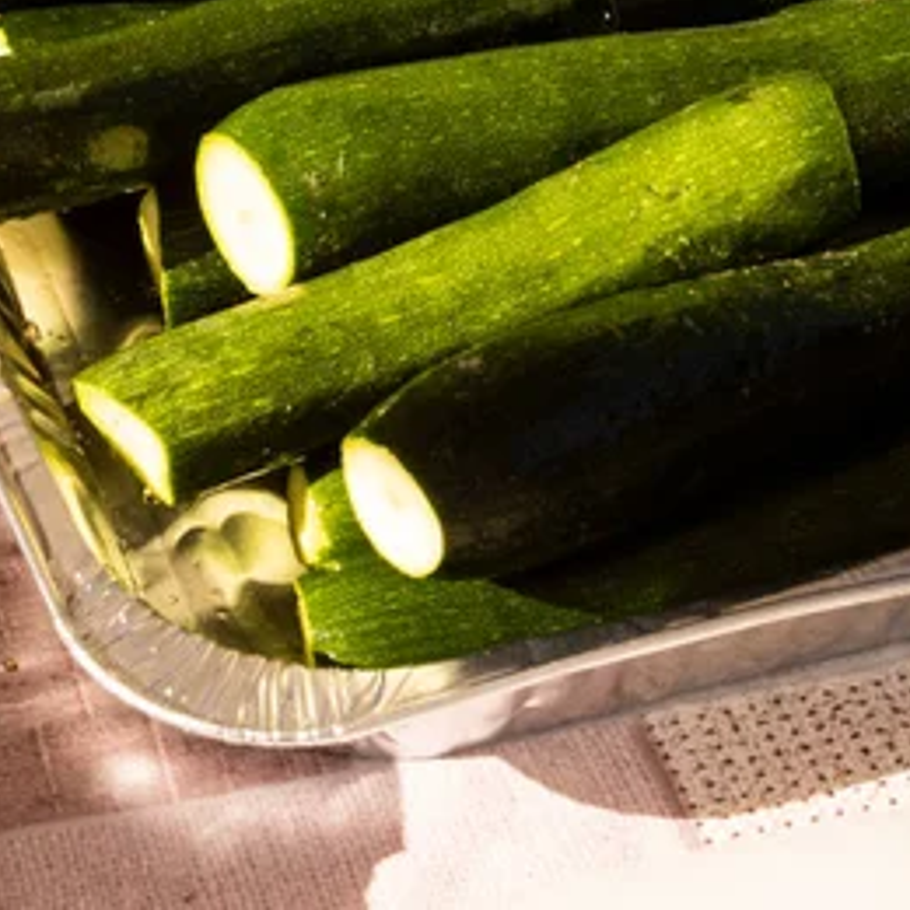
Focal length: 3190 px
Determine the distance from the cut zucchini piece @ (481, 288) to the green zucchini @ (799, 516). Report lengths in millimeters.
Answer: Roughly 81 mm.
Determine the distance from pixel (435, 243) to pixel (701, 439). Report lengths in millimeters.
Answer: Roughly 72 mm.
Determine the distance from pixel (603, 68) to pixel (684, 236). Report lengths in millimeters.
Answer: Roughly 54 mm.
From this vantage point, how far off is the cut zucchini piece @ (481, 288)? Report lengths in millimeters.
Answer: Roughly 675 mm.
Can you tell how far pixel (701, 439) is from the camera? Report lengths in millimeters.
Answer: Roughly 653 mm.
